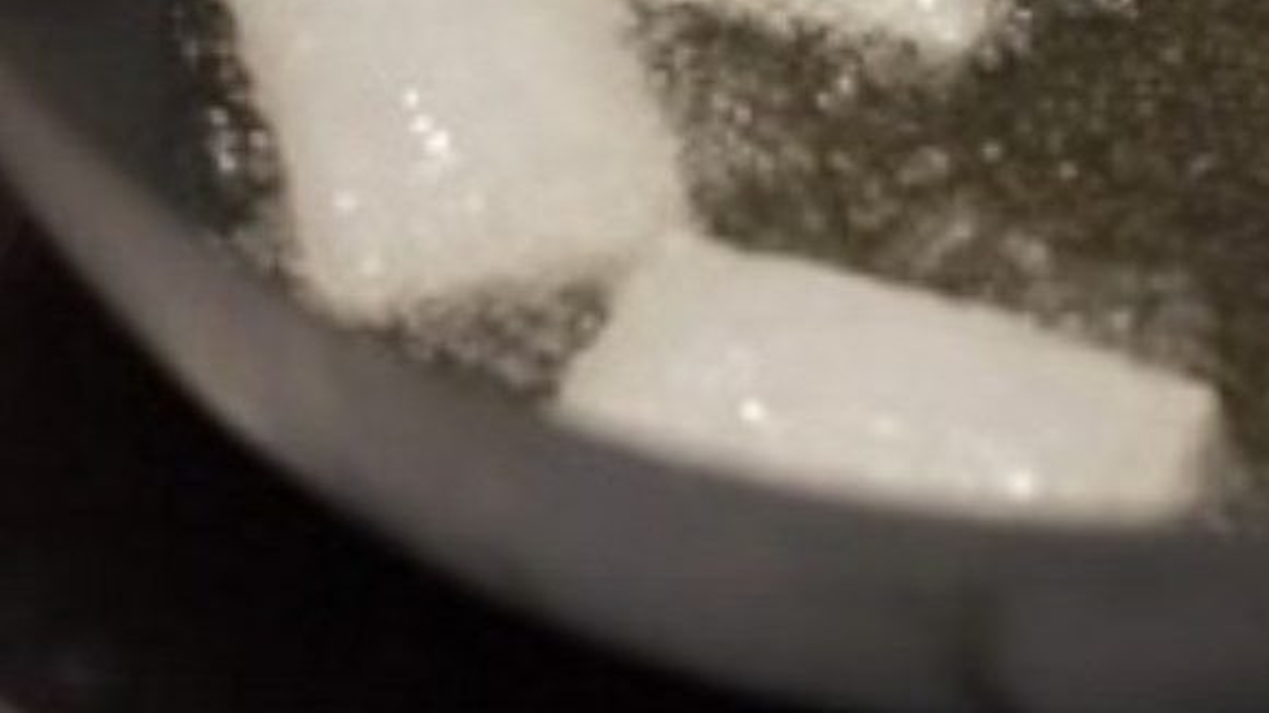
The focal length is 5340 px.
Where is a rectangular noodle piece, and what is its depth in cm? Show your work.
Location: (885, 392)
Opposite edges: (602, 340), (1219, 458)
Size in pixels = √((1219 − 602)² + (458 − 340)²) = 628 px
True size ≈ 7.0 cm
Distance from the camera = focal length × true size ÷ size in pixels = 5340 × 7.0 ÷ 628 = 59.5 cm
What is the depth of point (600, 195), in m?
0.633
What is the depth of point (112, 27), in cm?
65.3
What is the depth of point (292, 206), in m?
0.635
